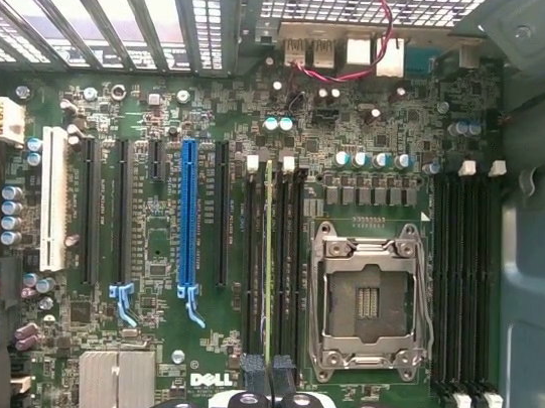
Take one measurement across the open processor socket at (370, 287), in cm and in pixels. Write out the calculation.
Physical size ~ 8.4 cm
Opposite edges: (370, 238), (370, 368)
Size in the image = 368 - 238 = 130 px
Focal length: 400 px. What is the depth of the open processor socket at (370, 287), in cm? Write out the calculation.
Depth = focal length * physical size / size in the image = 400 * 8.4 / 130 = 25.8 cm
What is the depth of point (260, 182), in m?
0.25
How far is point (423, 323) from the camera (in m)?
0.26
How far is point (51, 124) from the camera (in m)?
0.25
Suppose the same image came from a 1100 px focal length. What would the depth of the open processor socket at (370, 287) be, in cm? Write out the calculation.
Depth = focal length * physical size / size in the image = 1100 * 8.4 / 130 = 71.1 cm
